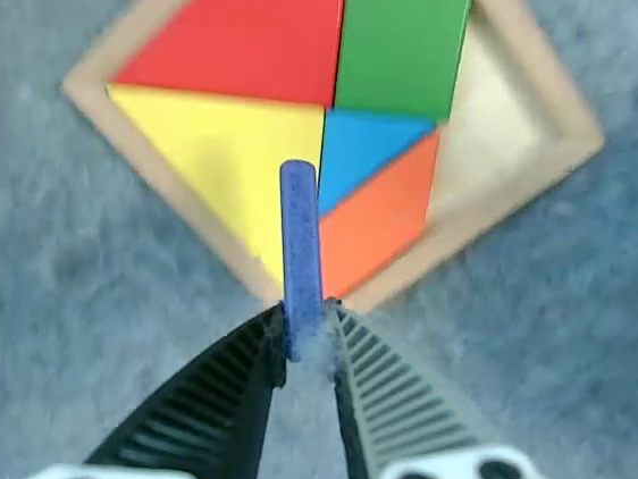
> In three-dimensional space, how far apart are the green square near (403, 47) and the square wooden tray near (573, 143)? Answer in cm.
Approx. 6.1 centimeters.
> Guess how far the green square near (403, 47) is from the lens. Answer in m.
Approx. 0.152 meters.
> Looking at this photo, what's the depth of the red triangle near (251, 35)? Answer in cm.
Approx. 15.4 centimeters.
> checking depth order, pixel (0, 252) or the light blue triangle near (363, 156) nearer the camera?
The light blue triangle near (363, 156).
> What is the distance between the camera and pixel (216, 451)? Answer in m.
Approx. 0.085 meters.
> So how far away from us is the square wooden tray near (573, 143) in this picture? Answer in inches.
Approx. 6.3 inches.
